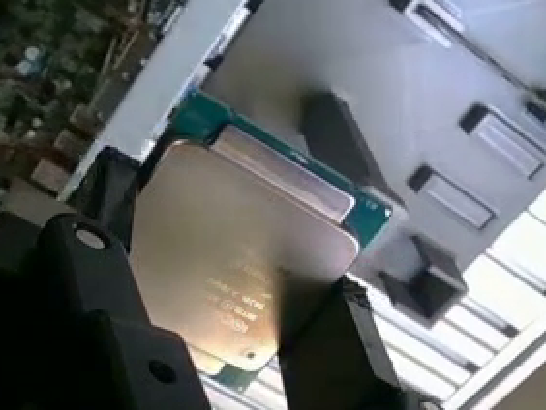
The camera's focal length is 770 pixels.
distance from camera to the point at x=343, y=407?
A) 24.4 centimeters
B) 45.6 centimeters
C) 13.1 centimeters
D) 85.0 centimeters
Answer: C)
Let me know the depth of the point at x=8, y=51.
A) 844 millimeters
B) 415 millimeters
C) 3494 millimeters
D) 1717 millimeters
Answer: B)
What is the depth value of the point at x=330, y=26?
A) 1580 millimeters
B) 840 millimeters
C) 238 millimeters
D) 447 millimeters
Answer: D)
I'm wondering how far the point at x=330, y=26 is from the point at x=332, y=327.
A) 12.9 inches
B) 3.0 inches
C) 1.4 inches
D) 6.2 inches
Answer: A)
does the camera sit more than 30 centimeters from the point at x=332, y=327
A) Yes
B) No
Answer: B)
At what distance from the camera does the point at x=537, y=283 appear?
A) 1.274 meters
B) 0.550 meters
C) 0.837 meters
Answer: B)
